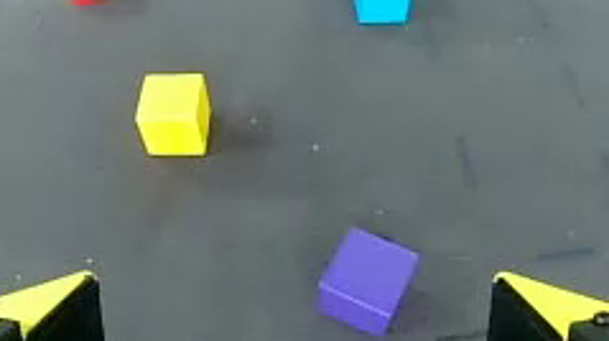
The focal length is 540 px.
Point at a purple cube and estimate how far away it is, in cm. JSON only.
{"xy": [368, 281], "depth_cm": 19.1}
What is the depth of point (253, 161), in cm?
26.6
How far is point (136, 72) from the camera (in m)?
0.31
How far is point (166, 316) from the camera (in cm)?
21.1
